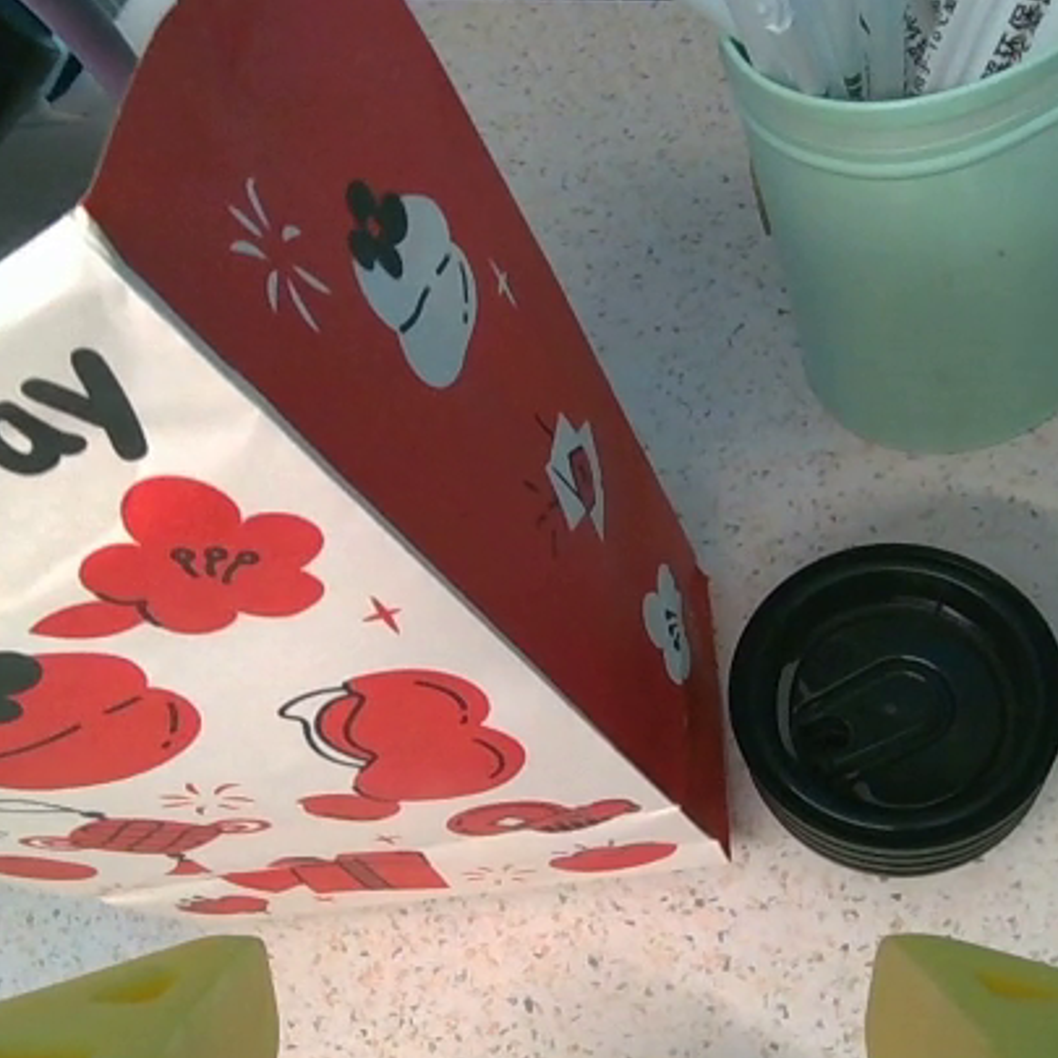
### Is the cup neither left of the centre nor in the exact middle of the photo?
yes

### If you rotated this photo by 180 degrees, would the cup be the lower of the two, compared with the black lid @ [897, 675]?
yes

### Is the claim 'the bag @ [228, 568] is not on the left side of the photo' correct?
no

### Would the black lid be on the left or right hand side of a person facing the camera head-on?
left

